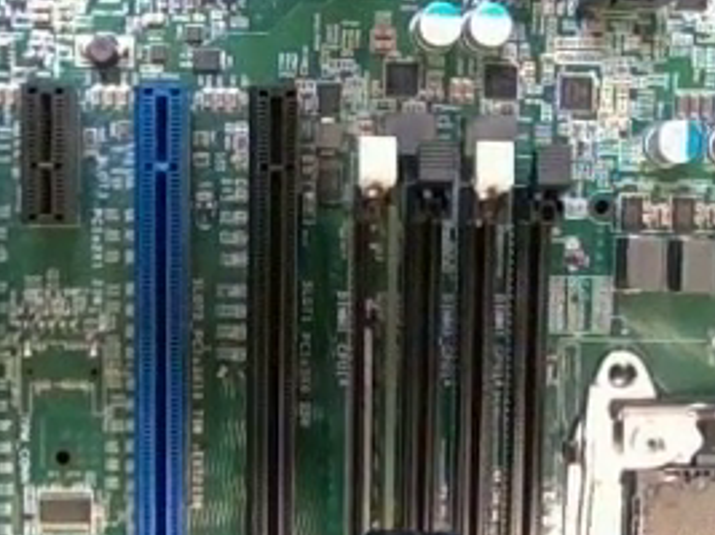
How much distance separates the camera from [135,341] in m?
0.191

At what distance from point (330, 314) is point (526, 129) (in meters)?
0.051

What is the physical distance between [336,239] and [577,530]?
0.242ft

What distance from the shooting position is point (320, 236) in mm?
200

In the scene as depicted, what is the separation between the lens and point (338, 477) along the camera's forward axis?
20.2cm

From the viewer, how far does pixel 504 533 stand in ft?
0.666

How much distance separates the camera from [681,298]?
20.6 cm

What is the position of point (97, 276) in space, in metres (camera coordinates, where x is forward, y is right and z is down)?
(0.197, -0.049, 0.002)

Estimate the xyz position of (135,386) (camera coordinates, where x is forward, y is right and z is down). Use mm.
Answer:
(191, -41, 22)

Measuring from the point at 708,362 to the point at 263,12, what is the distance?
10.9cm

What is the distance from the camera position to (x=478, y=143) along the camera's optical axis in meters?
0.184

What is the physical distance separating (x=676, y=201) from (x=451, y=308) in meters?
0.048

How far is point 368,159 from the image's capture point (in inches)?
7.21

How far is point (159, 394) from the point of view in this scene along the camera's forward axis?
191mm

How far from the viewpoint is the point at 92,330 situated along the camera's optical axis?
0.198m

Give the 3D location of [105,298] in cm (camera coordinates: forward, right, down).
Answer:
(19.8, -4.7, 0.6)

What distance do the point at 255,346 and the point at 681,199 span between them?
0.086m
